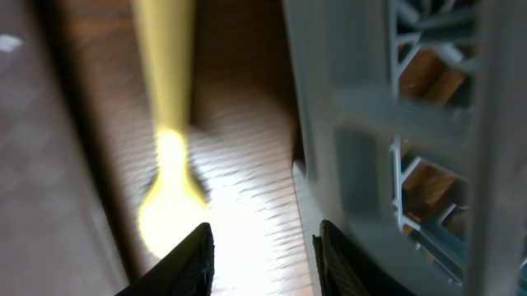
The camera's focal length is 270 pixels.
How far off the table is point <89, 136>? about 0 millimeters
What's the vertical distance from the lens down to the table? about 128 millimeters
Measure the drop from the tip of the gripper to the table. about 50 millimeters
